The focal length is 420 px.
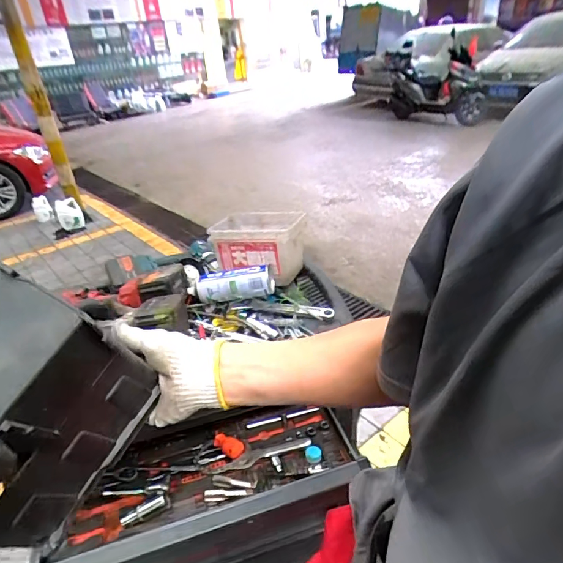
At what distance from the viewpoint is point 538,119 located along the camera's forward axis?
23.8 centimetres

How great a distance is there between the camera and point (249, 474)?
76.7 centimetres

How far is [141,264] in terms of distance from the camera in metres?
1.020

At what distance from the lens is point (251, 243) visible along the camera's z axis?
0.920 m

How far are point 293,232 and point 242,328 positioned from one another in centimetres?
23.6

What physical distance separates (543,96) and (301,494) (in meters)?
0.656

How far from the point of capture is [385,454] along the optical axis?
173.7 centimetres

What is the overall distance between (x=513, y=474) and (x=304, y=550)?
103.5 centimetres

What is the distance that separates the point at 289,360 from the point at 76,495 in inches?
9.76

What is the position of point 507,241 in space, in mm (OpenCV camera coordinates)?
(135, -24, 252)

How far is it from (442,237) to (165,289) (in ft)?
2.138

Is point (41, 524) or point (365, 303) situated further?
point (365, 303)

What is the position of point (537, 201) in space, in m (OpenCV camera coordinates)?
(0.144, -0.045, 0.237)

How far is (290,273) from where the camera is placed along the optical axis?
98.6cm

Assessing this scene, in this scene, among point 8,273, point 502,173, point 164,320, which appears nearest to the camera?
point 502,173

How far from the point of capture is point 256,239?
0.913m

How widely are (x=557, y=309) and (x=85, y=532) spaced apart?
0.787 m

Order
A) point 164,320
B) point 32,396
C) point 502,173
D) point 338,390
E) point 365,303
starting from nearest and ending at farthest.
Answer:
point 502,173 → point 32,396 → point 338,390 → point 164,320 → point 365,303

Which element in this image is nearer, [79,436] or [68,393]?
[68,393]

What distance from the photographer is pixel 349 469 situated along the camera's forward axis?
0.726 meters

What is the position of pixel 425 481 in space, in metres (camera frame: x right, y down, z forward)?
(0.119, 0.166, 0.351)

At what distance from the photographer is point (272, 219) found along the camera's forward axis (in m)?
1.009

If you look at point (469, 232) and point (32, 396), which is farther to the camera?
point (32, 396)
